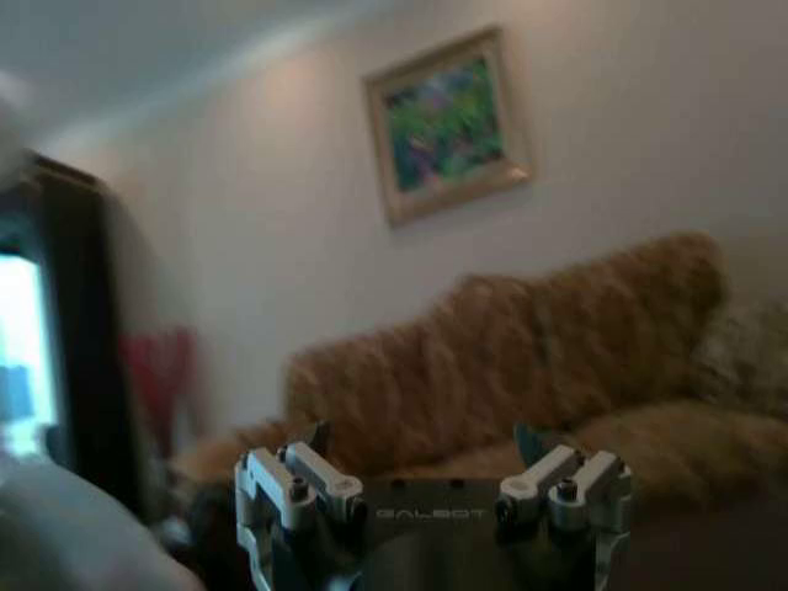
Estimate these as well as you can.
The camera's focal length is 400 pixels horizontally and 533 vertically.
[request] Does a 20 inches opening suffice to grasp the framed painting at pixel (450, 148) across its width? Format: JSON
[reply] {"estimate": false}
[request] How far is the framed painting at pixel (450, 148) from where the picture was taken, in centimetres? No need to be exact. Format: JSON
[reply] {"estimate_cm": 216}
